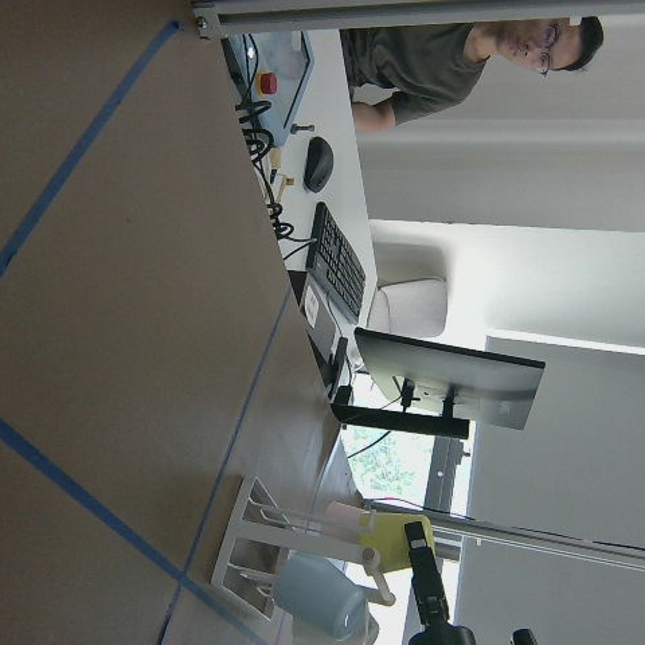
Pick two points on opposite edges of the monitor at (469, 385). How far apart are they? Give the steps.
True size ≈ 31.4 cm
Edge pixels: (365, 366), (534, 397)
Size in pixels = √((534 - 365)² + (397 - 366)²) = 172 px
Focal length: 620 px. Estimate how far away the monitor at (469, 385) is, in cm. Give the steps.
Depth = focal length × true size / size in pixels = 620 × 31.4 / 172 = 113.2 cm
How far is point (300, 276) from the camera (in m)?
1.032
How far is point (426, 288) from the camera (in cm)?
253.5
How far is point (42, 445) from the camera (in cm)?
41.9
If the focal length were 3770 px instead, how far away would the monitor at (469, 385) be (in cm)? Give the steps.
Depth = focal length × true size / size in pixels = 3770 × 31.4 / 172 = 688.2 cm
